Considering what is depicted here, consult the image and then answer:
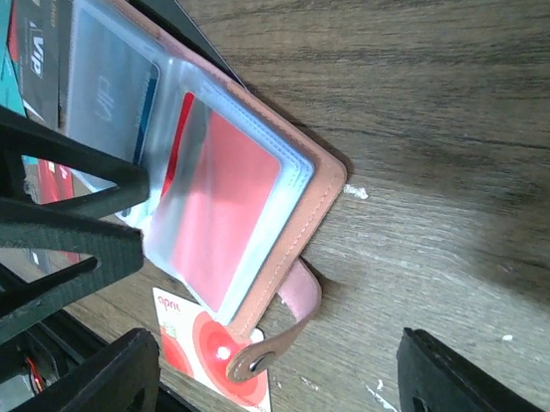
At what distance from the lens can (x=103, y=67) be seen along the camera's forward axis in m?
0.173

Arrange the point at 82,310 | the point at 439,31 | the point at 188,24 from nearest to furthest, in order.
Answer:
the point at 439,31 < the point at 188,24 < the point at 82,310

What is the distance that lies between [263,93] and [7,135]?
0.109 m

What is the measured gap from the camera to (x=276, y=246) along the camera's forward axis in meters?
0.148

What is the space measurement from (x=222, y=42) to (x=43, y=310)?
0.115 metres

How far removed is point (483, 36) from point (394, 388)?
11.7 cm

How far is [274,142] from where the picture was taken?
0.441 feet

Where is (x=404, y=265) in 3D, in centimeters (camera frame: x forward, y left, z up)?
(12.5, -4.2, -1.9)

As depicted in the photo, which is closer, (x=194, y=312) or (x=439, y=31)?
(x=439, y=31)

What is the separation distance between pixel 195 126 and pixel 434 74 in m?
0.090

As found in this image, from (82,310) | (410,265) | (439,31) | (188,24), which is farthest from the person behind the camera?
(82,310)

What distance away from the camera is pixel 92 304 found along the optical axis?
296 mm

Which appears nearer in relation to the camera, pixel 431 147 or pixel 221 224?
pixel 431 147

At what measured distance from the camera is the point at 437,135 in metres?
0.108

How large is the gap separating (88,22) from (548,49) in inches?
6.72

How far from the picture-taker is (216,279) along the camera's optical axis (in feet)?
0.564

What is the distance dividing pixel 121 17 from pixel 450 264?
0.160 metres

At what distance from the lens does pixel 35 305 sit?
127mm

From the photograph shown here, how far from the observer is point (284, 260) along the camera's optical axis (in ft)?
0.493

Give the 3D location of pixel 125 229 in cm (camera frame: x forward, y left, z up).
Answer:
(13.3, 5.2, -0.8)

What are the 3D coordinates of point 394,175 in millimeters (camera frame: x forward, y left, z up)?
(119, -36, 9)

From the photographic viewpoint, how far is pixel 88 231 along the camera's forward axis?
12.6 cm
